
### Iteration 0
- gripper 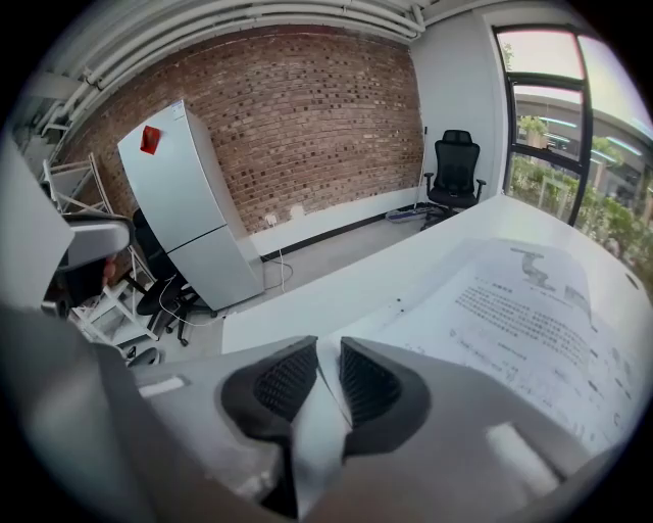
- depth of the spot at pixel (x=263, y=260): 177 centimeters
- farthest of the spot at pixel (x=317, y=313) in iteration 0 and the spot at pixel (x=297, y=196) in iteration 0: The spot at pixel (x=297, y=196) in iteration 0

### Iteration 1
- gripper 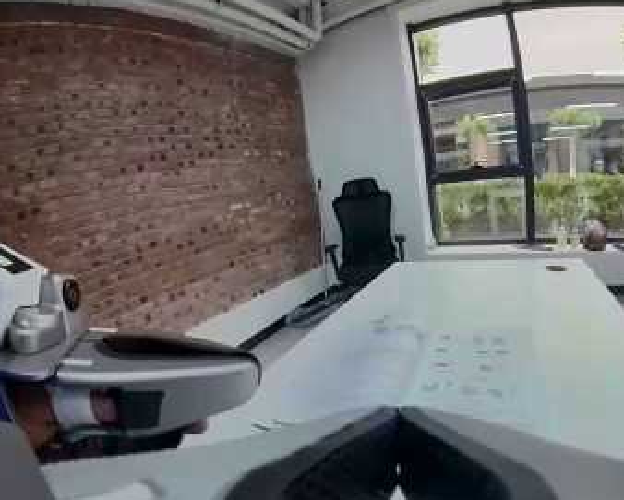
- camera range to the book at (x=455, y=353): 35 centimeters
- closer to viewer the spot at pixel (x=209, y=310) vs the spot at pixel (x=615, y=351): The spot at pixel (x=615, y=351)
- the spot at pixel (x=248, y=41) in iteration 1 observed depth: 228 centimeters
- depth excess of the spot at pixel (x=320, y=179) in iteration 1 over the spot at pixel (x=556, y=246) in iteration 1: 122 centimeters
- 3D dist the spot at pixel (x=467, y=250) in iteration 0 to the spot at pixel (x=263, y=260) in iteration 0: 187 centimeters
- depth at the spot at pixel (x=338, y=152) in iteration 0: 145 centimeters
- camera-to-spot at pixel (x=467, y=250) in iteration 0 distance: 16 centimeters
